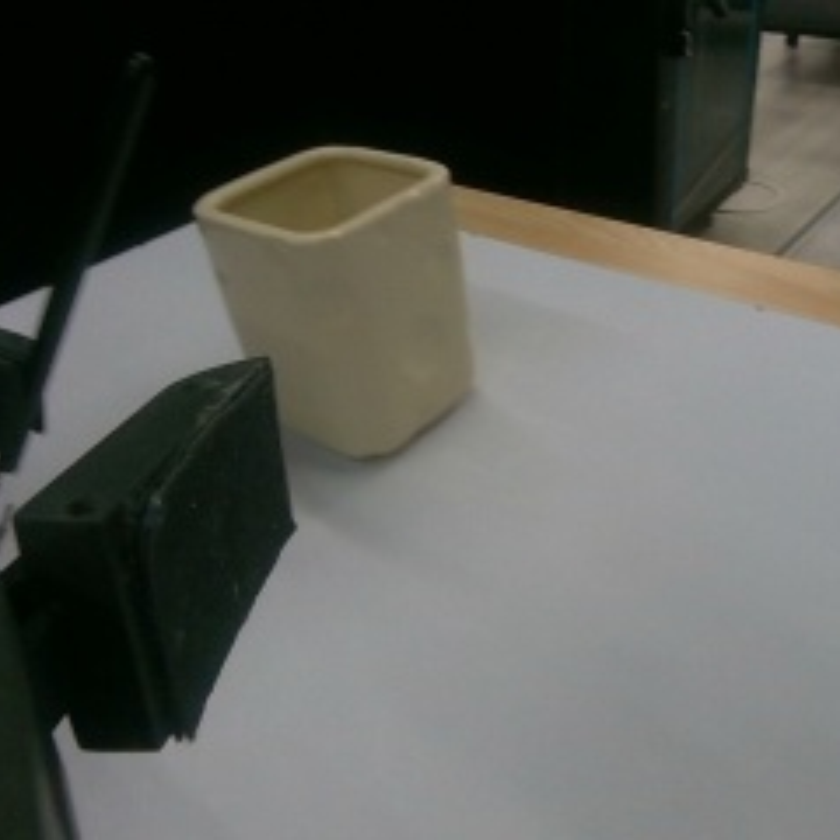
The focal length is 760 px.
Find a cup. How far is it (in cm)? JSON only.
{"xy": [320, 278], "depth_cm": 27.0}
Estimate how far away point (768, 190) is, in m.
2.28
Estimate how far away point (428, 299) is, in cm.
30.7
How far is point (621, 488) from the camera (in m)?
0.31
